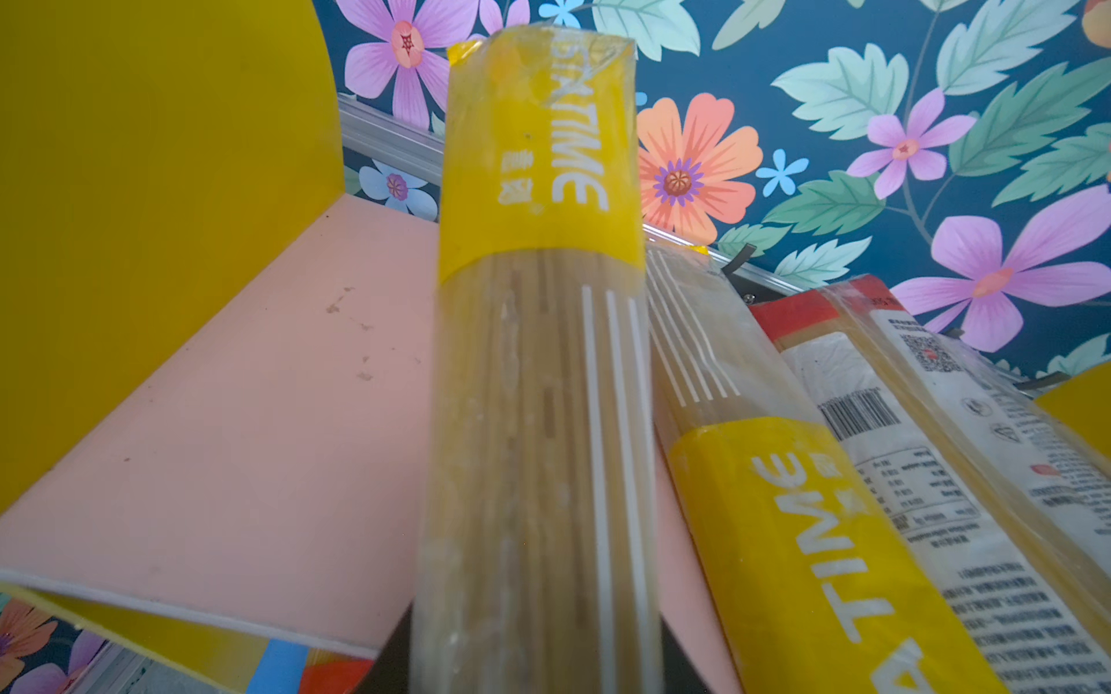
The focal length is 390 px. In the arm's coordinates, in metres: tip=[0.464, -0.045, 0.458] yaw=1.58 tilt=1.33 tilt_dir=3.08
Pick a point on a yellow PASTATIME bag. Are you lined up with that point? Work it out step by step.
Yellow PASTATIME bag: at (839, 620)
Spot straight below the gripper: (501, 617)
Gap right in the picture ~ 0.086 m
Gap up in the picture ~ -0.005 m
Picture right, in the arm's axes = (cos(yaw), sin(yaw)) = (cos(1.58), sin(1.58)) = (-0.009, 1.000)
Picture up, in the arm's axes = (-sin(yaw), cos(yaw)) = (-1.000, -0.009)
Move = gap right * picture right + gap up * picture up = 0.086 * (-0.009, 1.000) + (-0.005) * (-1.000, -0.009) = (0.004, 0.086) m
Target = tip + move = (0.464, -0.045) + (0.004, 0.086) = (0.468, 0.041) m
Length of the move = sqrt(0.004**2 + 0.086**2) = 0.086 m
Lined up (within 0.02 m)? 0.086 >= 0.02, so no
